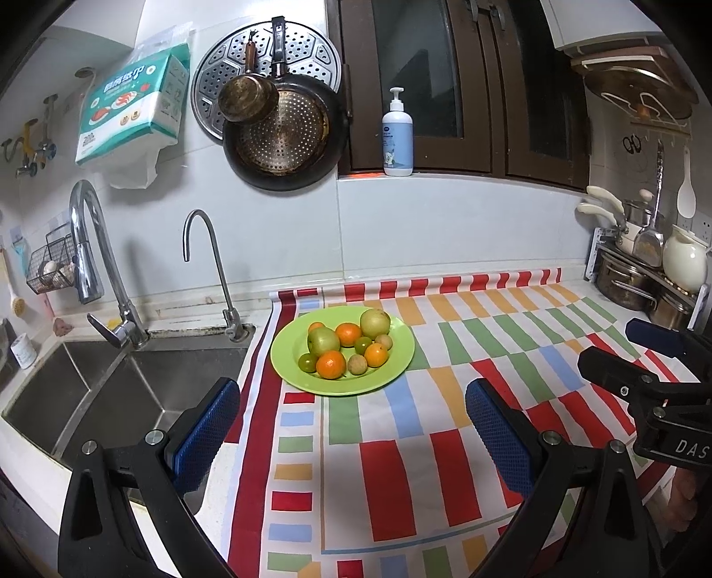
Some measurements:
Taking depth into account, what's the distance between the striped cloth at (445, 445) and the sink at (134, 378) (mm)? Use a full sentence.
=> Measured in 3D, the distance from the striped cloth at (445, 445) to the sink at (134, 378) is 643mm.
Taking depth into account, what's the distance between the surface at (419, 106) and the surface at (154, 405) (mm)? Use a full sentence.
=> Measured in 3D, the distance from the surface at (419, 106) to the surface at (154, 405) is 947mm.
Taking depth into account, what's the distance between the surface at (188, 354) and the surface at (479, 296) (mm)? Use a full sentence.
=> Measured in 3D, the distance from the surface at (188, 354) to the surface at (479, 296) is 623mm.
Taking depth into account, what's the distance between the surface at (458, 392) and the surface at (457, 128) (mm)? Use a full sentence.
=> Measured in 3D, the distance from the surface at (458, 392) to the surface at (457, 128) is 555mm.
Work out how far the sink at (134, 378) is from the camera's viewpoint. (Unit: mm) Use a full sentence.
=> In this image, the depth of the sink at (134, 378) is roughly 465mm.
In this picture, how far from the camera is the striped cloth at (445, 445) (mm)? Use a full sentence.
=> From the viewpoint of this photo, the striped cloth at (445, 445) is 263mm away.
Give me the range from the camera to the surface at (457, 128). (Unit: mm) Use a full sentence.
=> The image puts the surface at (457, 128) at a depth of 501mm.
